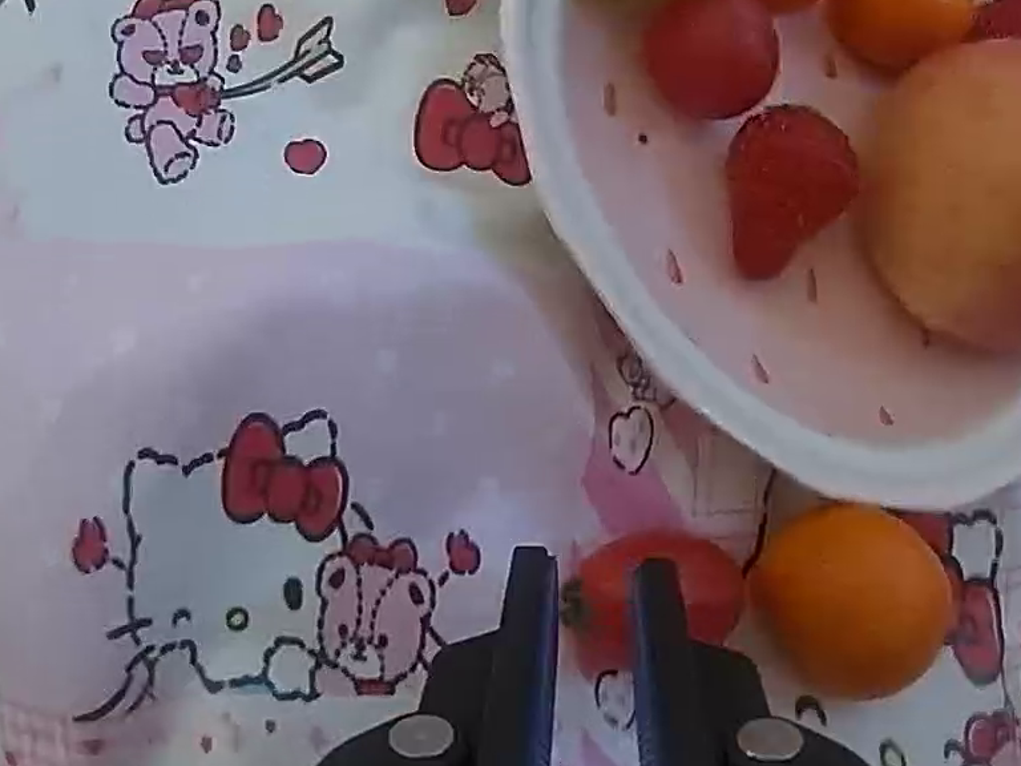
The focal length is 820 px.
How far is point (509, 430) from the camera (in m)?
0.15
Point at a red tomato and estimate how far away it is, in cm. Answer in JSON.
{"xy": [711, 49], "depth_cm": 17.3}
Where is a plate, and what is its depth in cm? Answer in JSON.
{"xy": [807, 367], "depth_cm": 19.2}
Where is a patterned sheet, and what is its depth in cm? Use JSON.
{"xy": [61, 338], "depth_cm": 11.5}
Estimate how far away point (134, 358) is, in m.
0.12
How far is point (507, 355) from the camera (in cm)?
15.4
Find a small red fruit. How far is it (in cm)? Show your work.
Location: (793, 169)
Edges: (786, 105), (799, 248)
Span in the image = sqrt((799 - 786)^2 + (248 - 105)^2) = 144 px
Physical span ≈ 3.3 cm
Depth = focal length * physical span / span in the image = 820 * 3.3 / 144 = 18.8 cm
